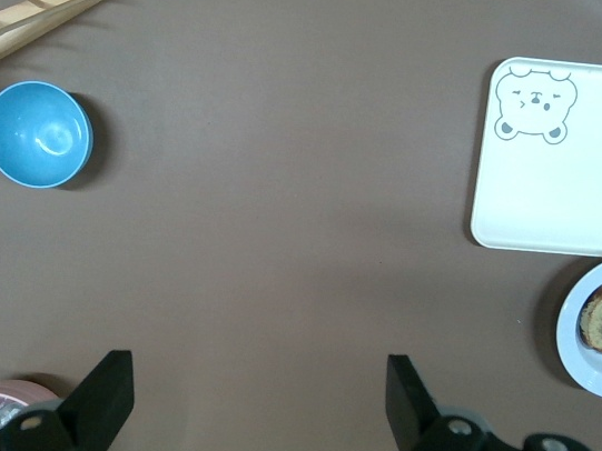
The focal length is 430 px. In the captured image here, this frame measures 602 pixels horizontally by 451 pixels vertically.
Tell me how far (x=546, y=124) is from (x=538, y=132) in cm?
1.6

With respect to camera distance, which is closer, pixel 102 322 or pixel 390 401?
pixel 390 401

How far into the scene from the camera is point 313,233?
0.622 meters

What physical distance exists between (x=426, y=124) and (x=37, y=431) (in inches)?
23.22

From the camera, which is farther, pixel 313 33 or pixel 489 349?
pixel 489 349

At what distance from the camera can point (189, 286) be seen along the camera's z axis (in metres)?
0.626

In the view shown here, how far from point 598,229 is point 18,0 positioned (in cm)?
87.9

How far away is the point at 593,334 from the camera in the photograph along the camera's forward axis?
615mm

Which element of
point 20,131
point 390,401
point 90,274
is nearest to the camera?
point 390,401

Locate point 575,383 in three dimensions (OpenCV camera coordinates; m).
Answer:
(0.421, 0.243, 0.674)

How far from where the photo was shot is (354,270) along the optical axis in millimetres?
633

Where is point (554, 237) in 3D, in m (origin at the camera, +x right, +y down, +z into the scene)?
(0.369, 0.017, 0.636)

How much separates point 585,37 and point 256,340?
2.076 ft

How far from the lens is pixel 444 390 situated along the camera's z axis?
0.665 metres

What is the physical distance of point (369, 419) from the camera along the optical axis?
2.189 feet

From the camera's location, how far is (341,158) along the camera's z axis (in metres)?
0.608

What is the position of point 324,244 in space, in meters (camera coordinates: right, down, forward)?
(0.033, 0.028, 0.626)

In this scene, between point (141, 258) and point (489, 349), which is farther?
point (489, 349)

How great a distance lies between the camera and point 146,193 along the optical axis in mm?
604

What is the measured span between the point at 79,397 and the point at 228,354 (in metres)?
0.545

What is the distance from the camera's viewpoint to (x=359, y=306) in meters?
0.641

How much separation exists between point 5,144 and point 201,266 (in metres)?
0.306

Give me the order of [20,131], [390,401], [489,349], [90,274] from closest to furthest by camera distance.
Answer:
[390,401] < [20,131] < [90,274] < [489,349]
